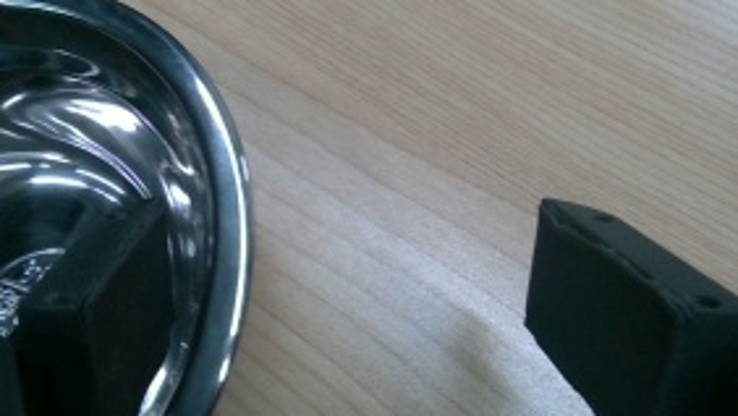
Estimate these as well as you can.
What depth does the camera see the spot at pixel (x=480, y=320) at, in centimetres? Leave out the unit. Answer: 14.1
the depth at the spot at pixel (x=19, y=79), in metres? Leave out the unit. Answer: 0.133
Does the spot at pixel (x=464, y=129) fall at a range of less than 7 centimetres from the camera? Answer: no
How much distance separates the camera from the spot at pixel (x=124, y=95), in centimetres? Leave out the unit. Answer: 12.8
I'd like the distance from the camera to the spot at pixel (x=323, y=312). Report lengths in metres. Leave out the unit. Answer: 0.141
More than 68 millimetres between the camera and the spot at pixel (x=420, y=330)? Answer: yes
